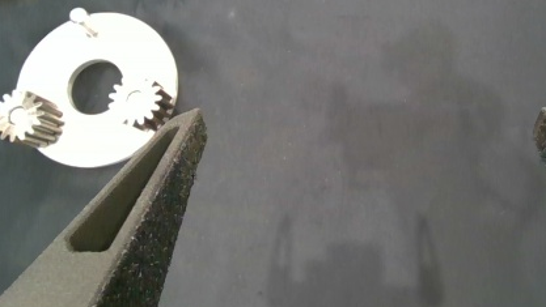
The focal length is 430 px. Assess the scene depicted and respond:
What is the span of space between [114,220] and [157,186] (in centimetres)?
1.1

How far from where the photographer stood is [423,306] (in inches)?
12.33

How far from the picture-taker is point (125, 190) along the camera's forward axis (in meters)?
0.10

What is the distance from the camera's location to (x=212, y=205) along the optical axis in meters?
0.35

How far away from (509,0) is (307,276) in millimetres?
294

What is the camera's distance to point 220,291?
0.34 metres

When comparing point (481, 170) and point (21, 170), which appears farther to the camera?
point (21, 170)

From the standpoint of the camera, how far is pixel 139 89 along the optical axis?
1.138 feet

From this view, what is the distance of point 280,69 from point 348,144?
3.47 inches

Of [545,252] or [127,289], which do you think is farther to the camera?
[545,252]

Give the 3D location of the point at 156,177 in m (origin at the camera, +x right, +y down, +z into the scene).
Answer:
(-0.025, 0.005, 0.098)

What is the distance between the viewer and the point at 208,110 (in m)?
0.37

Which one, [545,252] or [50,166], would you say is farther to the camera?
[50,166]

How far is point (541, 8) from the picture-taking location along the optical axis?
34.0 centimetres

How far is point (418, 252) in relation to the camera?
0.32 meters

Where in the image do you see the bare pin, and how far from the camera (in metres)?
(79,18), 0.382 metres

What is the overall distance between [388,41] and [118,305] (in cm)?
33.0

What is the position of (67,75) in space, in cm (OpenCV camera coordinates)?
(-17.5, -6.8, 39.1)
